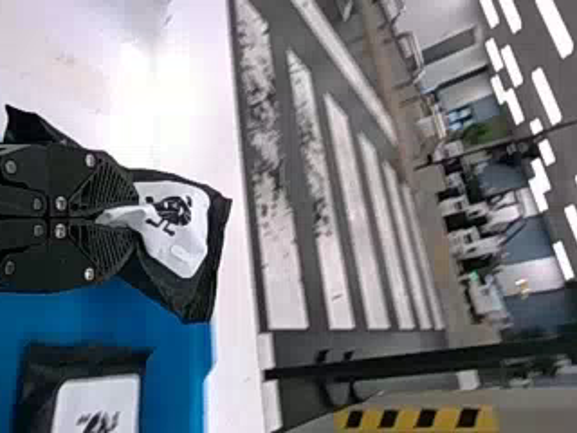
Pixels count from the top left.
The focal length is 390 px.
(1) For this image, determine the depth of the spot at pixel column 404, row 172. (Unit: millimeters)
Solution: 6847 millimeters
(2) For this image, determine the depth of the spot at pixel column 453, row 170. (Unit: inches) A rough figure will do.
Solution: 305 inches
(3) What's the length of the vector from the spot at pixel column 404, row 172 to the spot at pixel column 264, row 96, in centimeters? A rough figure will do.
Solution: 475 centimeters
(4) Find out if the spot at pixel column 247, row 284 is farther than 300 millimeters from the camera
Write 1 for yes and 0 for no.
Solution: 1
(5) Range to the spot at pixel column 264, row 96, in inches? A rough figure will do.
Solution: 103 inches
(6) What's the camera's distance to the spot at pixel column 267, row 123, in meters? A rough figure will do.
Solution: 2.52 meters
